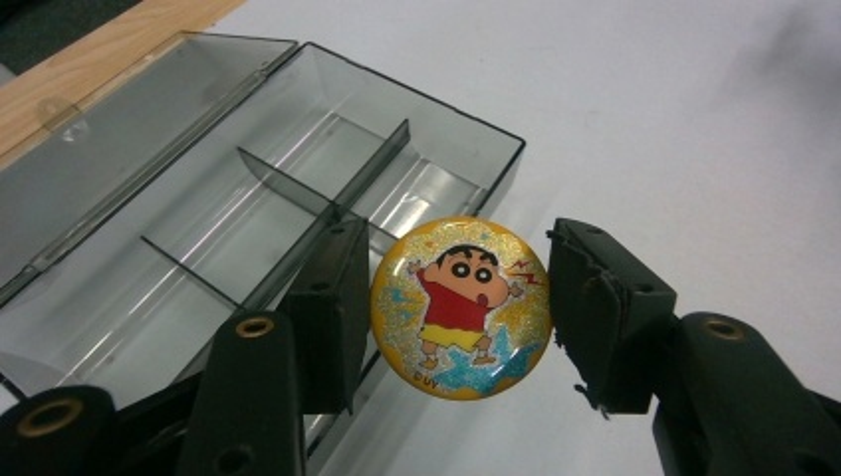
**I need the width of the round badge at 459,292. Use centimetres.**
Approximately 3.7 centimetres.

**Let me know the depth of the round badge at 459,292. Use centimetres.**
Approximately 8.9 centimetres.

